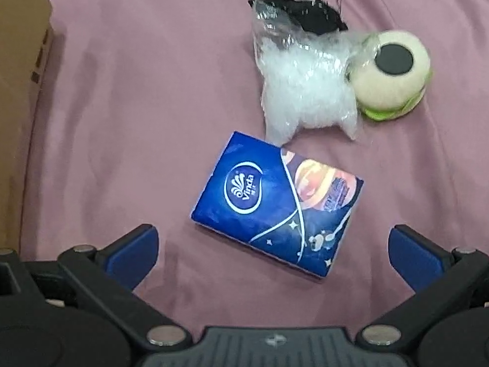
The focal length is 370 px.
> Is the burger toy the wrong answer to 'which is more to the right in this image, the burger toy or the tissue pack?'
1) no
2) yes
1
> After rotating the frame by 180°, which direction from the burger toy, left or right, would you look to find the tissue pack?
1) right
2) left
1
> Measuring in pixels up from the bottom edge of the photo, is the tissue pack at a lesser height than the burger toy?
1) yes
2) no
1
